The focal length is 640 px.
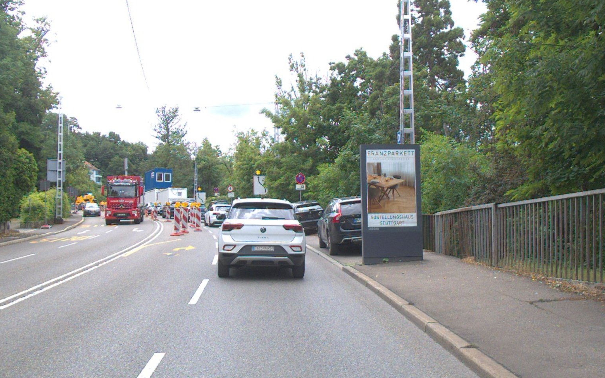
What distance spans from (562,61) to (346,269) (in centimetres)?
802

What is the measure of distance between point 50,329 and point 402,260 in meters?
8.74

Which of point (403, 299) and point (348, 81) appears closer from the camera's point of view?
point (403, 299)

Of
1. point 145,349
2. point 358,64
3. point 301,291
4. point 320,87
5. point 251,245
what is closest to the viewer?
point 145,349

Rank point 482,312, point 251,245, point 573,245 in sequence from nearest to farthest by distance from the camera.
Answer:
point 482,312, point 573,245, point 251,245

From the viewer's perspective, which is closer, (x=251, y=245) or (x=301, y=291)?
(x=301, y=291)

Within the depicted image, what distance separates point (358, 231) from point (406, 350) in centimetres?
1065

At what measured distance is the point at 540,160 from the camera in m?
14.7

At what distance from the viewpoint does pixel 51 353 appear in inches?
253

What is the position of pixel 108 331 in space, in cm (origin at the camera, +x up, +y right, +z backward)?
(-161, -231, -756)

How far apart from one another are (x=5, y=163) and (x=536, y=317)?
26491 mm

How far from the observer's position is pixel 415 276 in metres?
11.9

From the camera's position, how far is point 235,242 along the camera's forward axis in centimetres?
1196

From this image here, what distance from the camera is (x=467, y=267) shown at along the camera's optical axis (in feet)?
41.6

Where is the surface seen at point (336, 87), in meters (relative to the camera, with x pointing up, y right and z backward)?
(7.58, 2.66, -50.16)

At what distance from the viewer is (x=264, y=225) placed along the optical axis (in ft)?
39.4

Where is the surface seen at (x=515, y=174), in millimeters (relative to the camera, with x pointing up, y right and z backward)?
(391, 5946, -17871)

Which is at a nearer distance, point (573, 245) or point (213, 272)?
point (573, 245)

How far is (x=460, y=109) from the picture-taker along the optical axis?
35138mm

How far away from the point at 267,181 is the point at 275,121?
27.0ft

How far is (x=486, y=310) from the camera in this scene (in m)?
8.16

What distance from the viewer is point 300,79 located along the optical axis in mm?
52651

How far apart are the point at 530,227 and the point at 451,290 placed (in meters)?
2.67
